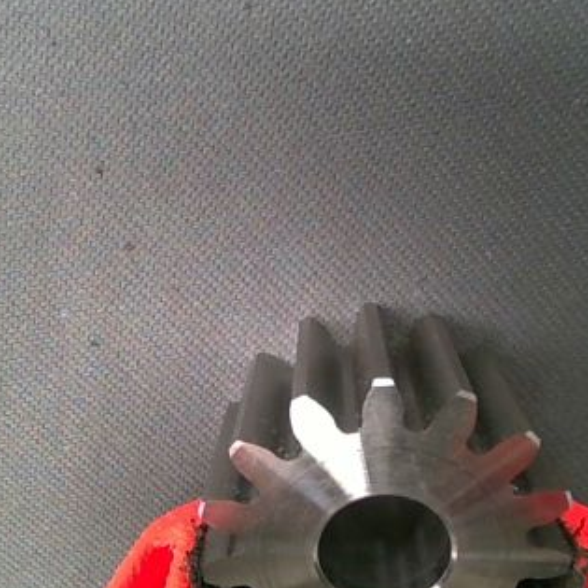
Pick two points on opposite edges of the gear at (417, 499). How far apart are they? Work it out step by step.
Actual span ≈ 4.0 cm
Endpoints: (208, 499), (568, 499)
Span in the image = 568 - 208 = 360 px
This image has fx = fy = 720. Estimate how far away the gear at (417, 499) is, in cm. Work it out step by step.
Depth = focal length × actual span / span in the image = 720 × 4.0 / 360 = 8.0 cm
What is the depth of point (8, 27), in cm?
8.5
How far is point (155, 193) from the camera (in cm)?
9.2
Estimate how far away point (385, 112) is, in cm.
8.7
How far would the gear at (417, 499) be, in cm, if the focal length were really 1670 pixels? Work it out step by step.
Depth = focal length × actual span / span in the image = 1670 × 4.0 / 360 = 18.6 cm
